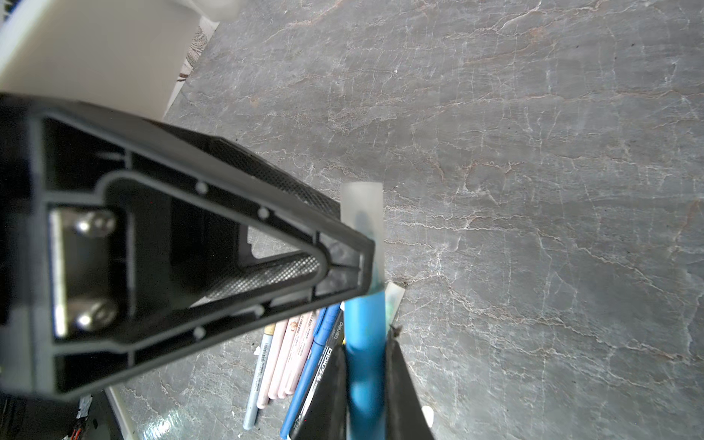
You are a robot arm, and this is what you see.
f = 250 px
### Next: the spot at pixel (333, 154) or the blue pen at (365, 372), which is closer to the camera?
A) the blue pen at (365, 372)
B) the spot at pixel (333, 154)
A

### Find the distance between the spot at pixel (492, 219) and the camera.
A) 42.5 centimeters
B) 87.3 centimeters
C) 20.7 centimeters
C

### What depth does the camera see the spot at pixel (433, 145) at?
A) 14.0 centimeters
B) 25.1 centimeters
B

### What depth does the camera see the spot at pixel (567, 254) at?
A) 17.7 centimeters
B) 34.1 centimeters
A

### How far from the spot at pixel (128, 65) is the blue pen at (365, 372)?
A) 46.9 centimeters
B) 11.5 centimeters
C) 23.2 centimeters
B

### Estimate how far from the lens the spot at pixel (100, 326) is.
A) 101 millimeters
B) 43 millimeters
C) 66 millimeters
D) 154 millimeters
C

